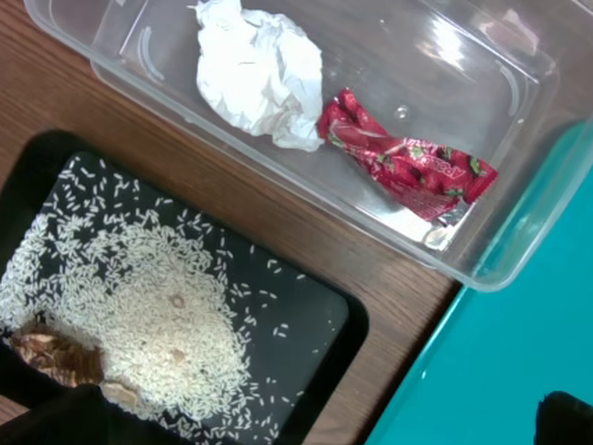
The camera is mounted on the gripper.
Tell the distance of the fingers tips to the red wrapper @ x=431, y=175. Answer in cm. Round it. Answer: around 24 cm
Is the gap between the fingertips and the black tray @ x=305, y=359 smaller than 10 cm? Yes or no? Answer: no
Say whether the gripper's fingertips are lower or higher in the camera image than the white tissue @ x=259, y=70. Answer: lower
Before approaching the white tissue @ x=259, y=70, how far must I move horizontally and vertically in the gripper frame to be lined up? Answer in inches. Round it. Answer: left 2 in; up 2 in
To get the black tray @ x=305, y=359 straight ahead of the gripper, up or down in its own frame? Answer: down
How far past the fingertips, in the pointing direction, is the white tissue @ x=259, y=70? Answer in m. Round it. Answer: around 0.26 m
